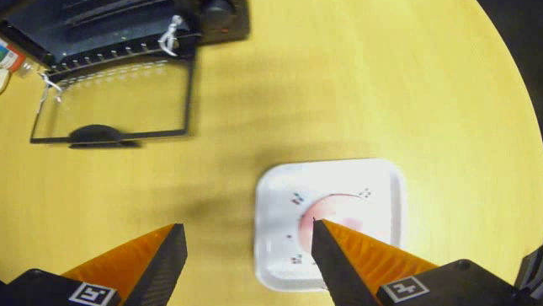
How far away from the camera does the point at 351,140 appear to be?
0.989 ft

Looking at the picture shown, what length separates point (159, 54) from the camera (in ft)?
1.00

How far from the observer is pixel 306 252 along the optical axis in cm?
28.1

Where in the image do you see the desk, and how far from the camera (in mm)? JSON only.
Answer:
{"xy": [376, 77], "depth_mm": 309}

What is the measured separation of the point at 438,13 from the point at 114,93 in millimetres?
502

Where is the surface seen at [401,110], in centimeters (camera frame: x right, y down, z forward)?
(15.6, -5.2, 30.1)

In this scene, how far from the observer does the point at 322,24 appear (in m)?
0.33

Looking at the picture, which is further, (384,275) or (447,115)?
(447,115)

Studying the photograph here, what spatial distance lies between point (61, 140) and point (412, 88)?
1.528 ft

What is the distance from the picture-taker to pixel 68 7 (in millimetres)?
314

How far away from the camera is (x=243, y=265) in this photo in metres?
0.29

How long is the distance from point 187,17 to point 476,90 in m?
0.39

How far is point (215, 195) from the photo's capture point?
304 millimetres

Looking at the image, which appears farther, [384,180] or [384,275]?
[384,180]

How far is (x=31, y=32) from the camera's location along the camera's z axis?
0.793 feet

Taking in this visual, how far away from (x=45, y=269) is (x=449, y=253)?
23.02 inches

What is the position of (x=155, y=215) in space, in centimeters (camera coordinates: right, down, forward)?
(-13.6, 9.0, 30.5)

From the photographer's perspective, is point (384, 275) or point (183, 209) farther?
point (183, 209)
